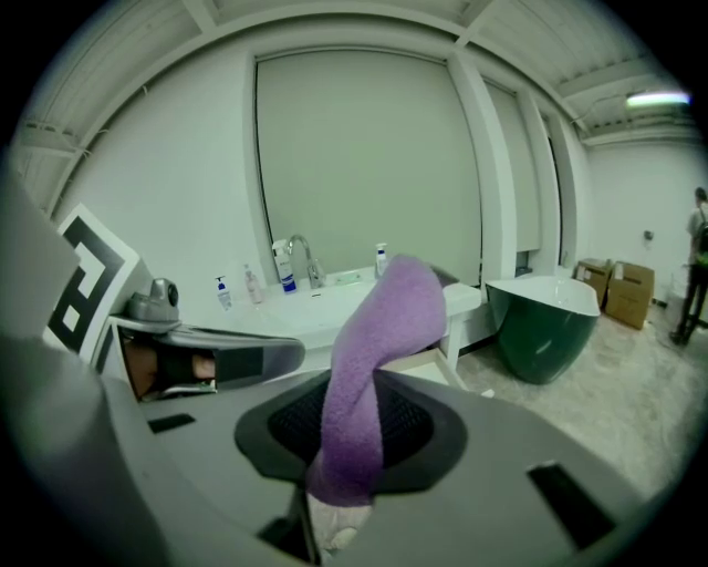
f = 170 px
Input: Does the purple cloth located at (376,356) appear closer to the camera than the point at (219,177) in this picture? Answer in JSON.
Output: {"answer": true}
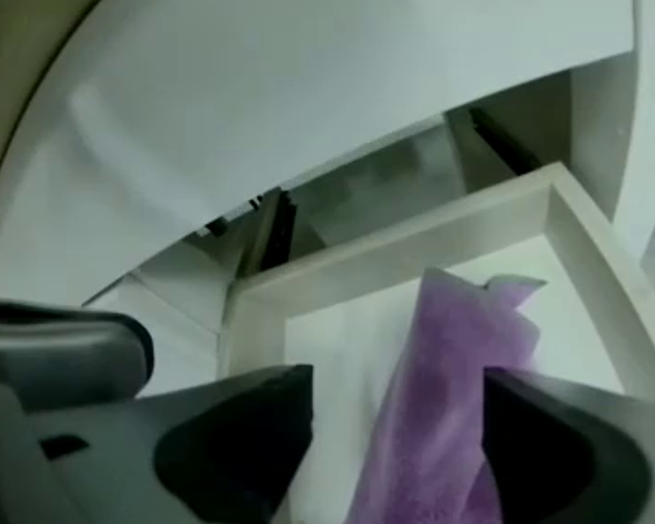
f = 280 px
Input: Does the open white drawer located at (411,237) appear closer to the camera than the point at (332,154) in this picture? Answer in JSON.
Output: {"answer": false}
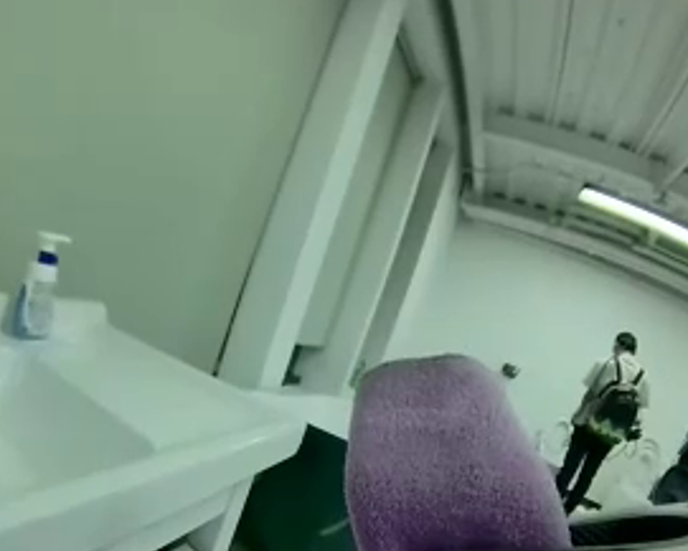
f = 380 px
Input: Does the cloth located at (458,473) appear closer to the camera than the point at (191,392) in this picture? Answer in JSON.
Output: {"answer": true}
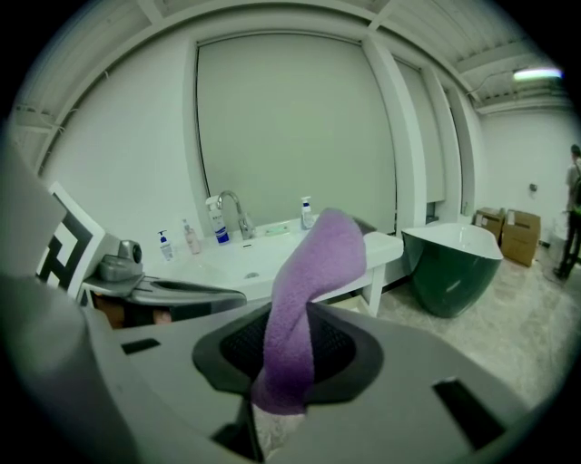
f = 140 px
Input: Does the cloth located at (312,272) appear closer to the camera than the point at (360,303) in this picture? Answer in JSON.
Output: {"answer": true}
